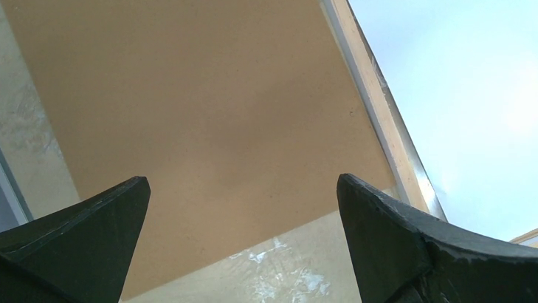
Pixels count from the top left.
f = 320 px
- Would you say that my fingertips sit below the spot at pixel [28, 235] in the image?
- Nope.
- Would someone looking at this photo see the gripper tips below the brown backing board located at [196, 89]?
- Yep.
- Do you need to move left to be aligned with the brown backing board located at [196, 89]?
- Yep.
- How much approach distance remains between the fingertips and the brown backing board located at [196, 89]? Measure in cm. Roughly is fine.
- 17 cm.
